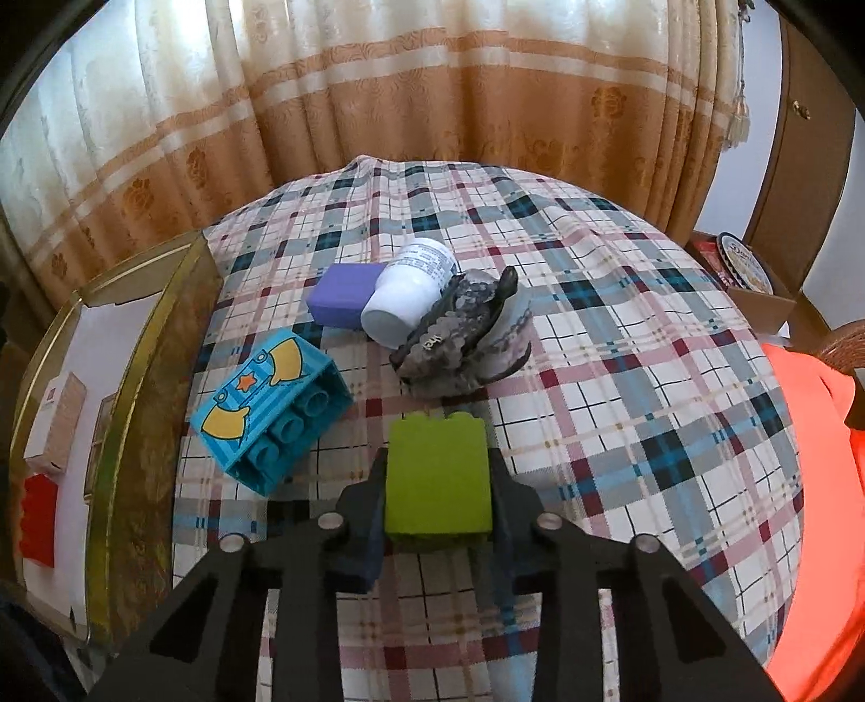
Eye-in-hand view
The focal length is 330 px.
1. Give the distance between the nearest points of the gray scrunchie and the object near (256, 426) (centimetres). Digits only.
2.2
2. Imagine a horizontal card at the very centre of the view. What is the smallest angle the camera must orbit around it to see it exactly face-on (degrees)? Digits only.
40
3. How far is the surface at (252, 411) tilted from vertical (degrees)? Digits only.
89
